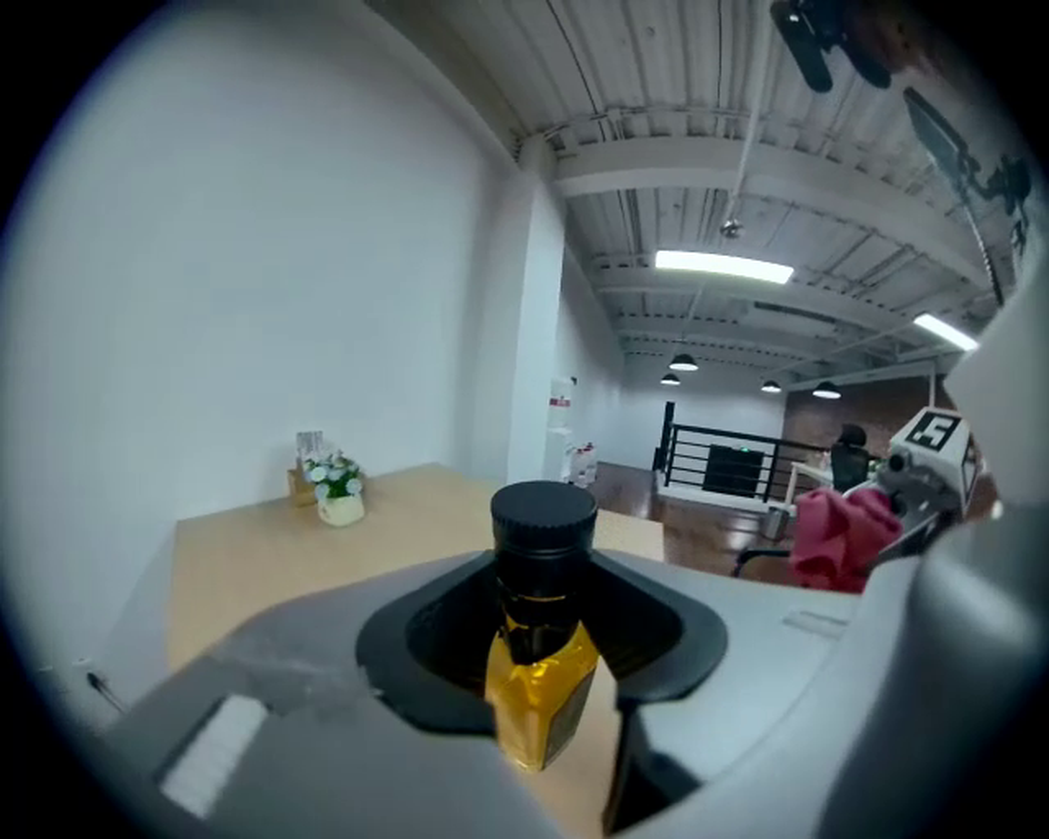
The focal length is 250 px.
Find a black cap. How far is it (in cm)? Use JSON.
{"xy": [541, 520], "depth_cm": 8.1}
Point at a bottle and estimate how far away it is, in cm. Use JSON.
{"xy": [544, 610], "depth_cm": 8.6}
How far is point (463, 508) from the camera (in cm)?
74.4
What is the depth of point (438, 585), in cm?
7.0
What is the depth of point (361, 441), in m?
0.84
